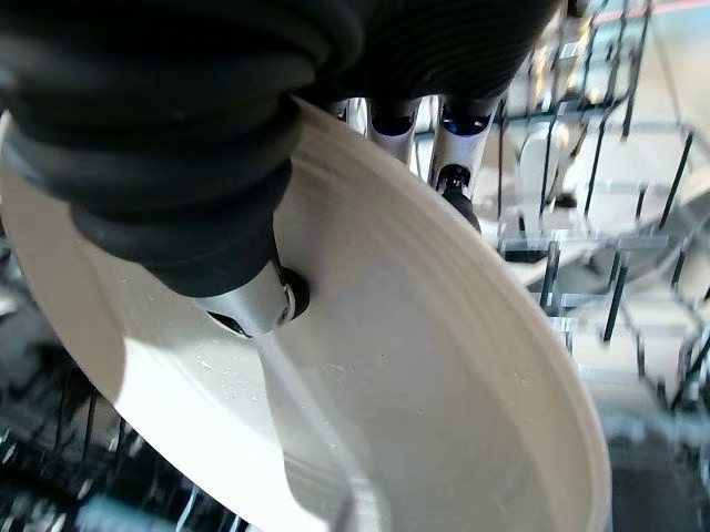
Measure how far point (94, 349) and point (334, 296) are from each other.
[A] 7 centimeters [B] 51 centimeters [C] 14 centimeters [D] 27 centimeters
[C] 14 centimeters
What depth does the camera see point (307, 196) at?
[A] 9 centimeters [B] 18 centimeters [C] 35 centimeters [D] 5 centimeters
[A] 9 centimeters
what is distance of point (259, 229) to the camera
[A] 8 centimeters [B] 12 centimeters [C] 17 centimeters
[A] 8 centimeters
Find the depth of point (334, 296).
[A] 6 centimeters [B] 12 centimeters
[B] 12 centimeters
